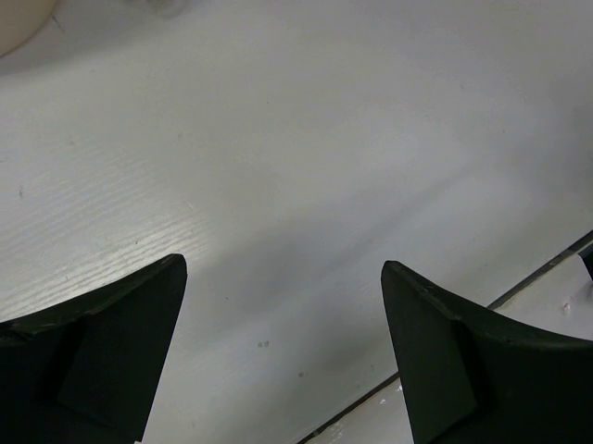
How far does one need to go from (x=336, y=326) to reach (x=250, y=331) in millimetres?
72

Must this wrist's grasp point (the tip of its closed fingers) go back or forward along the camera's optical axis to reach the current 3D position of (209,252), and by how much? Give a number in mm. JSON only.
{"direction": "forward", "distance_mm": 136}

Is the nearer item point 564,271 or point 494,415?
point 494,415

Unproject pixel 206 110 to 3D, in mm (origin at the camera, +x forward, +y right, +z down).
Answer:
(295, -73, -94)

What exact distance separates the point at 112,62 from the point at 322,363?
293 mm

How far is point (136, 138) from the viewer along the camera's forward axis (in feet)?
0.919

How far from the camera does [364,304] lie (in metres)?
0.311

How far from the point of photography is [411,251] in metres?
0.326

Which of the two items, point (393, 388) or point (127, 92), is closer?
point (127, 92)

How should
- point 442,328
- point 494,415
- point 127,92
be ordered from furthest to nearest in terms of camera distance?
point 127,92, point 442,328, point 494,415

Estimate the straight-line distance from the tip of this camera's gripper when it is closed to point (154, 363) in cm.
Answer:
5.8

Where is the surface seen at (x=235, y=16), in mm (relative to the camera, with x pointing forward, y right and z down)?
(309, -52, -179)

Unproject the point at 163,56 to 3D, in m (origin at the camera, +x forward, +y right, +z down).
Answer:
(0.291, -0.107, -0.136)

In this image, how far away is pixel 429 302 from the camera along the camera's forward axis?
9.7cm

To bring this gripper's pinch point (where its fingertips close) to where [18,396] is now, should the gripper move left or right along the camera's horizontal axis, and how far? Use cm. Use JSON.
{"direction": "left", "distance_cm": 4.2}

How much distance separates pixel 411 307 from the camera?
0.111m

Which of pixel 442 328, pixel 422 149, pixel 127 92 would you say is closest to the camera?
pixel 442 328

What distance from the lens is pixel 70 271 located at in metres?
0.261

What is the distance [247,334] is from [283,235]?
0.083 metres

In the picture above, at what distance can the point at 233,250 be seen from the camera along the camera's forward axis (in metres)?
0.290

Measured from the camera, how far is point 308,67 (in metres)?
0.320

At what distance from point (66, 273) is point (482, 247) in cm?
35.3

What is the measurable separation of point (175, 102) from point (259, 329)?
0.194 metres

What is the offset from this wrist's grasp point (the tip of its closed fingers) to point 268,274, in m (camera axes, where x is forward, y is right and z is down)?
(0.145, -0.017, 0.023)

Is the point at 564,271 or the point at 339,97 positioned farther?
the point at 564,271

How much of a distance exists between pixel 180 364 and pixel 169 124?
0.611ft

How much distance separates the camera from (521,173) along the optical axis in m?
0.363
